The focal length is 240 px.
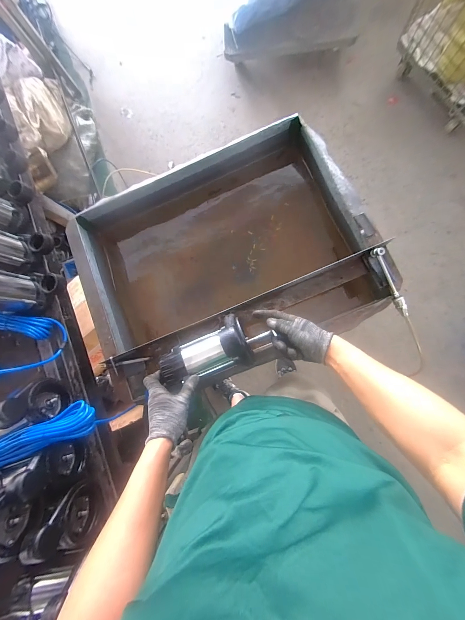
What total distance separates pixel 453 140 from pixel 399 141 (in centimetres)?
24.8

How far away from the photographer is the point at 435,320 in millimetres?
1207

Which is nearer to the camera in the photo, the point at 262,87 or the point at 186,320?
the point at 186,320

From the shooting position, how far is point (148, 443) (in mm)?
420

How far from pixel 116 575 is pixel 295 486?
0.835 feet

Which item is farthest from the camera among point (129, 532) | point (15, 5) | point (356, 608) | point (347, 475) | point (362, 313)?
point (15, 5)

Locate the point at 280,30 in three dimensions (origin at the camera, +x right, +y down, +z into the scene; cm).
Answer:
(26.0, -149.8, 129.8)

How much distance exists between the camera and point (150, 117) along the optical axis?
150.1cm

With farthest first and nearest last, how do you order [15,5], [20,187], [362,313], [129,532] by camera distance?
[15,5] → [20,187] → [362,313] → [129,532]

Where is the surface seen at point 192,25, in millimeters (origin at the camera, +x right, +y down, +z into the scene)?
(-245, -1759, 1497)

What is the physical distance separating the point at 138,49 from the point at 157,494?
2.351 meters

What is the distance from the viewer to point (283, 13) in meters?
1.260

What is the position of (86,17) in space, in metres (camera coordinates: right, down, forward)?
(-0.946, -1.891, 1.569)

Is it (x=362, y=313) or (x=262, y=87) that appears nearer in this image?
(x=362, y=313)

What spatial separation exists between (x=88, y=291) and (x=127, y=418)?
832mm

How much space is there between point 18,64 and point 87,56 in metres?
0.437

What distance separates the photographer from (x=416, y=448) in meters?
0.330

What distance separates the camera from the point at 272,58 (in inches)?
53.87

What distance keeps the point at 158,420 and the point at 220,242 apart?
579mm

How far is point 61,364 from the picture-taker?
0.664 m

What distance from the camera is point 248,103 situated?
1456mm

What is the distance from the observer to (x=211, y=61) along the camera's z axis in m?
1.470
